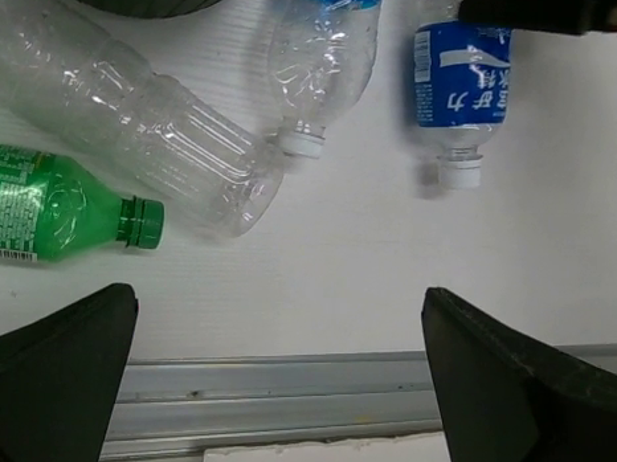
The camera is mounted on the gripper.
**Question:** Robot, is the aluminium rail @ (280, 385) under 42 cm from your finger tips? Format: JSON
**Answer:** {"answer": true}

